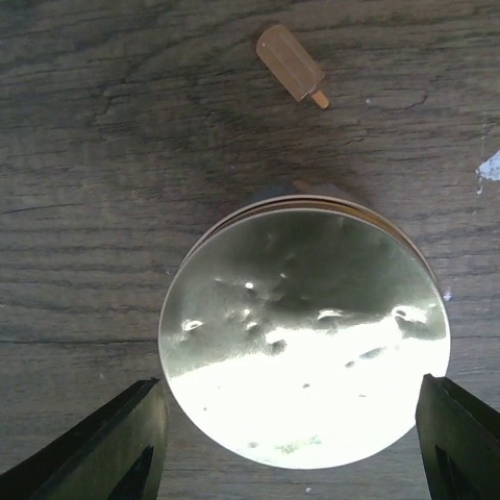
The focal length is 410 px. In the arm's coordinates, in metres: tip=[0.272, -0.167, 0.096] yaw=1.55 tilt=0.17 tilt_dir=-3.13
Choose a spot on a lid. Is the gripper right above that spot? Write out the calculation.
Lid: at (302, 333)
Where the gripper would land: (293, 359)
Gap right in the picture ≈ 0.003 m
Gap up in the picture ≈ 0.008 m
Picture right, in the arm's axes = (cos(yaw), sin(yaw)) = (cos(1.55), sin(1.55)) = (0.021, 1.000)
Picture up, in the arm's axes = (-sin(yaw), cos(yaw)) = (-1.000, 0.021)
Move = gap right × picture right + gap up × picture up = 0.003 × (0.021, 1.000) + 0.008 × (-1.000, 0.021) = (-0.008, 0.003) m
New position = tip + move = (0.272, -0.167) + (-0.008, 0.003) = (0.264, -0.164) m
Length of the move = √((-0.008)² + 0.003²) = 0.009 m
Lined up (within 0.02 m)? 0.009 < 0.02, so yes
